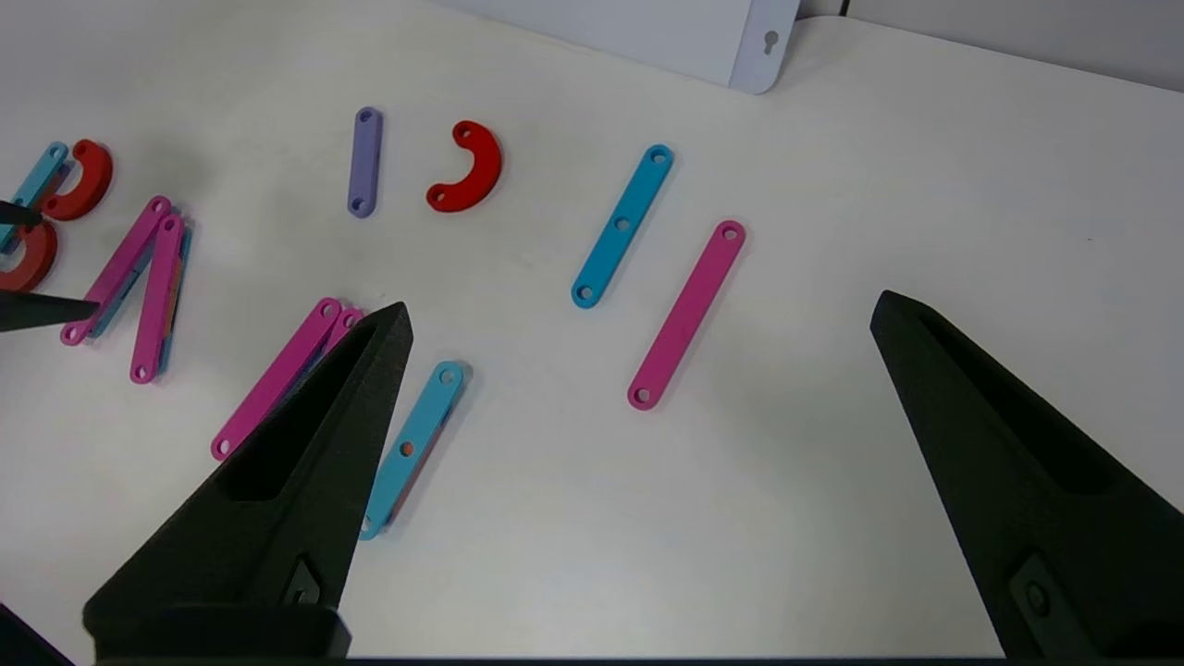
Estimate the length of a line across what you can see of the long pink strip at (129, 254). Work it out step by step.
True span ≈ 13.1 cm
Edges: (68, 345), (167, 199)
Span in pixels = √((167 − 68)² + (345 − 199)²) = 176 px
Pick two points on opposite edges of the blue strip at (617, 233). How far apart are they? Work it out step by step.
True span ≈ 12.2 cm
Edges: (578, 306), (666, 146)
Span in pixels = √((666 − 578)² + (306 − 146)²) = 183 px
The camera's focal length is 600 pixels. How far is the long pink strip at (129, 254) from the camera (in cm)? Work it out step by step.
Distance = focal length × true span / span in pixels = 600 × 13.1 / 176 = 44.7 cm
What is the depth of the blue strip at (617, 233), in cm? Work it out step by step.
Distance = focal length × true span / span in pixels = 600 × 12.2 / 183 = 40.0 cm
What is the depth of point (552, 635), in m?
0.335
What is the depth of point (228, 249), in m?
0.452
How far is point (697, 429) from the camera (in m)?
0.349
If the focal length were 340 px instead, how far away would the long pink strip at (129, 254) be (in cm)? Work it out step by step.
Distance = focal length × true span / span in pixels = 340 × 13.1 / 176 = 25.3 cm
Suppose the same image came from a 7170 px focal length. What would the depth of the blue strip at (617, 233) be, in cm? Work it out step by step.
Distance = focal length × true span / span in pixels = 7170 × 12.2 / 183 = 478.0 cm
